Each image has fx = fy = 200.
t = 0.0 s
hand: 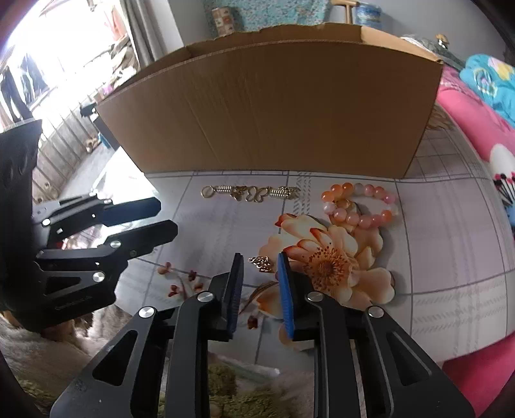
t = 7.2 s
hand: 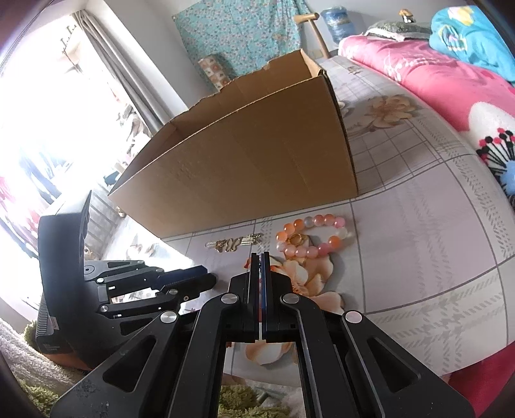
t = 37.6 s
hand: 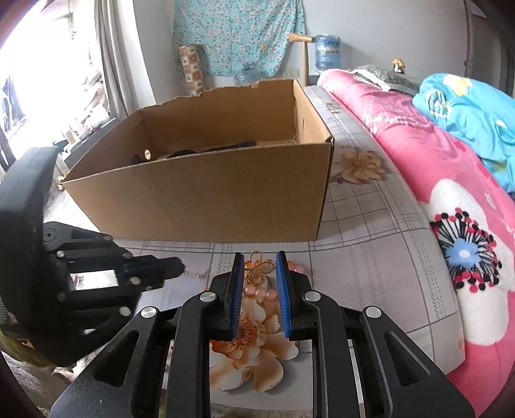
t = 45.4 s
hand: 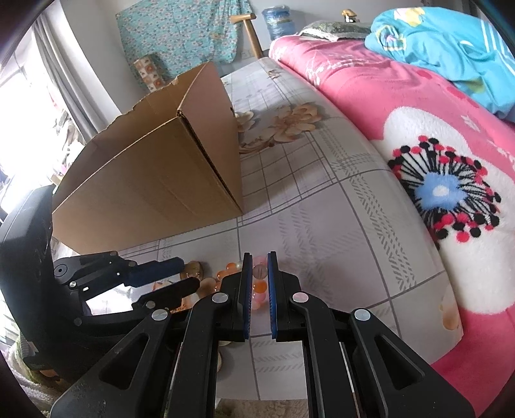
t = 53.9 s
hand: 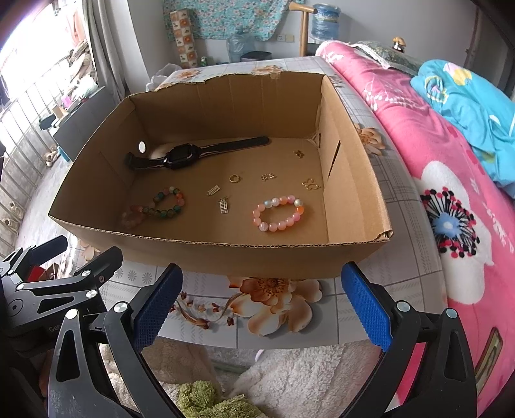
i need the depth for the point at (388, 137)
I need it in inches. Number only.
10.6

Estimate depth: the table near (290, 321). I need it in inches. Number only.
6.6

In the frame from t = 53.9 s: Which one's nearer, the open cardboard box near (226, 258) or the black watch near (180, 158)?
open cardboard box

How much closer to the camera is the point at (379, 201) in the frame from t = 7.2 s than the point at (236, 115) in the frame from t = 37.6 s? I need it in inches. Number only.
5.7

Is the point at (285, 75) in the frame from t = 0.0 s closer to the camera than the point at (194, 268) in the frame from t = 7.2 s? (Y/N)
Y

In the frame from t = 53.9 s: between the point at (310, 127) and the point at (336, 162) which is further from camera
point at (310, 127)

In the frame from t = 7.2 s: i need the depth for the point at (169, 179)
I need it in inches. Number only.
6.9

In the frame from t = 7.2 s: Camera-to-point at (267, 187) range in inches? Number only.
6.8

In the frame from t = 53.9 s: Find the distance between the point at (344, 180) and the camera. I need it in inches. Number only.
6.3

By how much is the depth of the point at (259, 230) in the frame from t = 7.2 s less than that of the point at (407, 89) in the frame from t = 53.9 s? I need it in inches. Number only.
7.0

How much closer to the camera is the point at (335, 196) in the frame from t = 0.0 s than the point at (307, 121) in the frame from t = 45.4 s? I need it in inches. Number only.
2.5

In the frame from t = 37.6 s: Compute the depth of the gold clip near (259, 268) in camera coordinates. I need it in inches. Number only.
7.0

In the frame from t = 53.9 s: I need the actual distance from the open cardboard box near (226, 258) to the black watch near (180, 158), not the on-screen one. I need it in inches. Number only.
8.0

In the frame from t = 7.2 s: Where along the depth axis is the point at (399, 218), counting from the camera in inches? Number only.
5.1

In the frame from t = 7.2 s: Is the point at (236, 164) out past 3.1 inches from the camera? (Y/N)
Y

